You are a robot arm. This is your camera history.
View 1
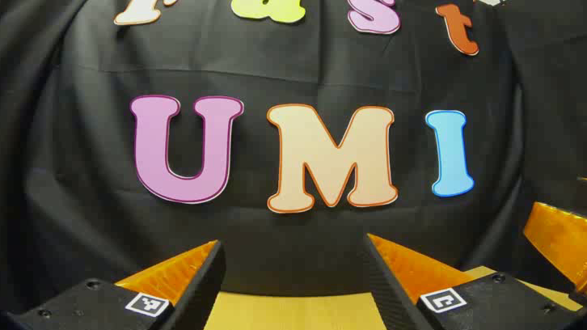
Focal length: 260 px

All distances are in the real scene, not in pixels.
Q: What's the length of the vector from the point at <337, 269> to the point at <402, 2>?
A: My estimate is 99.6 cm.
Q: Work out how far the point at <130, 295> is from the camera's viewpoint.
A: That's 7.4 cm.
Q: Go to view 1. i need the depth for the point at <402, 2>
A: 68.1 cm, roughly.
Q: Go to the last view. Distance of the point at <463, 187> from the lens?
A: It's about 63.4 cm away.
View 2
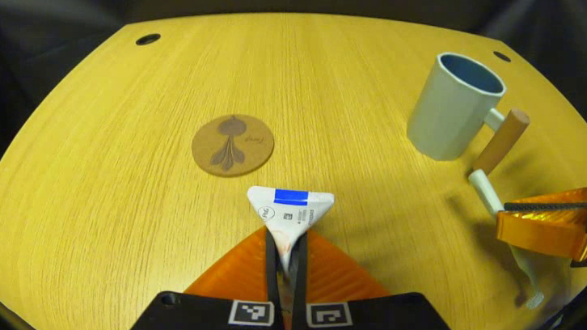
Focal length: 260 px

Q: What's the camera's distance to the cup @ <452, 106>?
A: About 19.7 cm.
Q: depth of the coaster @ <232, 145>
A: 24.9 cm, roughly.
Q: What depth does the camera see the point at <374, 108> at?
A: I'd say 29.4 cm.
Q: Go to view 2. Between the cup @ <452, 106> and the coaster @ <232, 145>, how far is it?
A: That's roughly 21.4 cm.
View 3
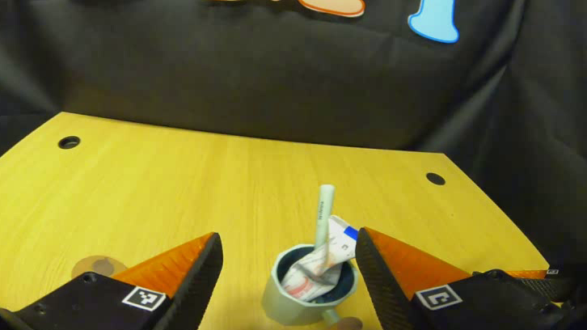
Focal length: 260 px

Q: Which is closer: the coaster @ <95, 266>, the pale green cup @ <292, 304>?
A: The pale green cup is closer to the camera.
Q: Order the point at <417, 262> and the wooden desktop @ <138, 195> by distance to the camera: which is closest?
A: The point at <417, 262> is in front.
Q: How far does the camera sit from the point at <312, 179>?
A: 49.3 cm.
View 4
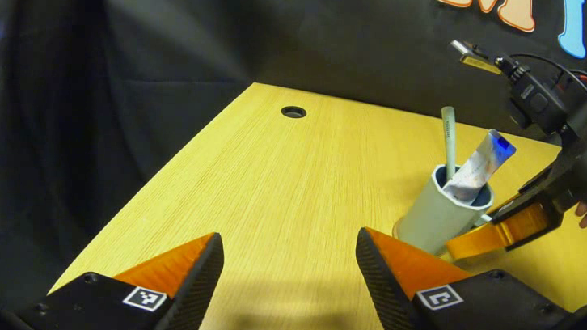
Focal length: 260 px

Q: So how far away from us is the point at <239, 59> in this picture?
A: 58.3 cm from the camera.
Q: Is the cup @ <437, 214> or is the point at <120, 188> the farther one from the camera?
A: The point at <120, 188>, I'd say.
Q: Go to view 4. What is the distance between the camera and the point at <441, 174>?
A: Somewhere near 25.4 cm.
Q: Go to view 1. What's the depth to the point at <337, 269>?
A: The depth is 64.5 cm.
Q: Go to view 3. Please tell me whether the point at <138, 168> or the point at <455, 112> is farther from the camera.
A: The point at <455, 112>.
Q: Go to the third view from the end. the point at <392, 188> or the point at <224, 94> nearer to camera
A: The point at <392, 188>.
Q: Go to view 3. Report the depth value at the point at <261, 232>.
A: 36.0 cm or so.
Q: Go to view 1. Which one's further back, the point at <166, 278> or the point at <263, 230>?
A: The point at <263, 230> is further away.
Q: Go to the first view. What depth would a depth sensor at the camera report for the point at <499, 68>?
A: About 61.9 cm from the camera.
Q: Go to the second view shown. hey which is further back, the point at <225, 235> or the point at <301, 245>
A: Looks like the point at <225, 235>.
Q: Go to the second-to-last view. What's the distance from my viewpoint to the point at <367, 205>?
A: I'd estimate 45.6 cm.
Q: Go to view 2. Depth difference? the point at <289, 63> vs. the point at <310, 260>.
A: Just about 23.6 cm.
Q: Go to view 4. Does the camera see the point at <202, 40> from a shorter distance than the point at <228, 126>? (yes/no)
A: no
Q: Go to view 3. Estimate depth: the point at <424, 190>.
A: That's 51.8 cm.
